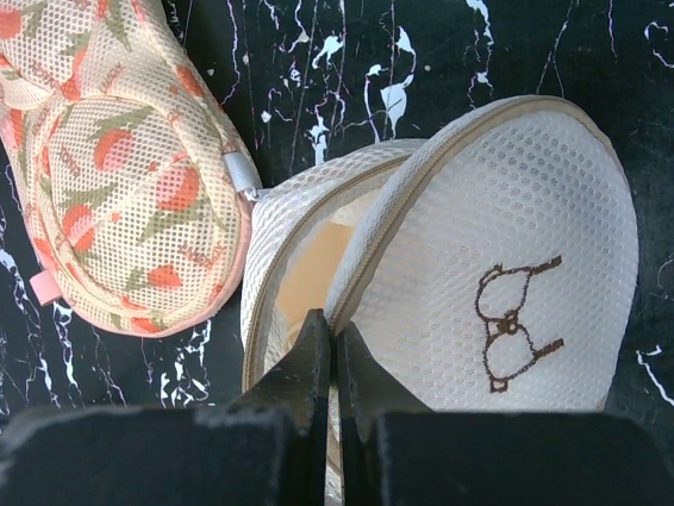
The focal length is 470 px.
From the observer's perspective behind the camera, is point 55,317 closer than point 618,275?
No

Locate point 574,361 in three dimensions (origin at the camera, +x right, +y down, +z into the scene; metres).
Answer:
(0.093, 0.042, 0.179)

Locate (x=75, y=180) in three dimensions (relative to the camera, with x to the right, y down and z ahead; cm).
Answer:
(-15.4, -4.3, 27.6)

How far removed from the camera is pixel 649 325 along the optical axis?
217 millimetres

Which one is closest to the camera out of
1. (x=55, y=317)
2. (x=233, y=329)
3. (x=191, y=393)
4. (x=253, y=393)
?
(x=253, y=393)

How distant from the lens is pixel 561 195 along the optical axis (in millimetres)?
160

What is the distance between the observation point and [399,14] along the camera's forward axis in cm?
24.3

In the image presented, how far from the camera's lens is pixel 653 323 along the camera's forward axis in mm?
216

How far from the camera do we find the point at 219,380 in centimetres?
32.8

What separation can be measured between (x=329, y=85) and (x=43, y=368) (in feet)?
1.165

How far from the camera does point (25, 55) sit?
0.288 metres

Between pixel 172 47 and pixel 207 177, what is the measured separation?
0.264 ft

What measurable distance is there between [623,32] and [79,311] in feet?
1.181

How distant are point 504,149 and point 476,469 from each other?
13.2 centimetres

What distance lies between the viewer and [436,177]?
0.136m

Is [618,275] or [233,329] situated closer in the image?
[618,275]

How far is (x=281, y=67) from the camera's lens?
0.274m

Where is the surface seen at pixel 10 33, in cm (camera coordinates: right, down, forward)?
(-19.8, -13.3, 28.6)

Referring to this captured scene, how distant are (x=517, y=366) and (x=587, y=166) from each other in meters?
0.076

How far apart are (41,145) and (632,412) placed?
0.376 metres

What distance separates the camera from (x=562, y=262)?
0.548 feet

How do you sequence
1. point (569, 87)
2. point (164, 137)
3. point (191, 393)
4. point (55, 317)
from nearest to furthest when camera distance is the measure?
point (569, 87), point (164, 137), point (191, 393), point (55, 317)
